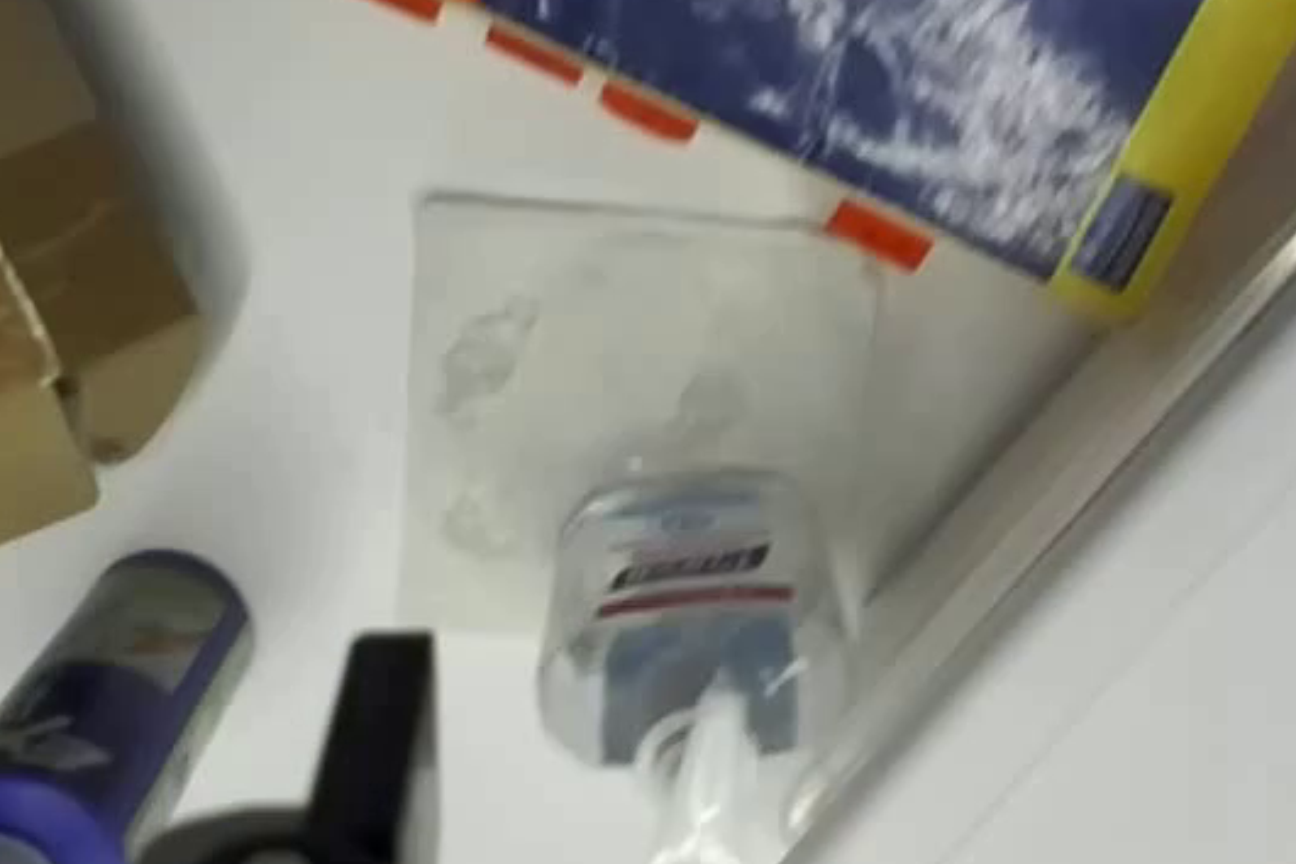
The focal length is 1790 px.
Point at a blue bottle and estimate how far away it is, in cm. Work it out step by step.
Position in the image: (28, 828)
Opposite edges: (2, 702), (179, 791)
Apparent size = sqrt((179 - 2)**2 + (791 - 702)**2) = 198 px
Physical size ~ 4.8 cm
Distance = focal length * physical size / apparent size = 1790 * 4.8 / 198 = 43.4 cm
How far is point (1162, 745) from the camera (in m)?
0.388
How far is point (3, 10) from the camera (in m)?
0.430
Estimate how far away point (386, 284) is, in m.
0.494
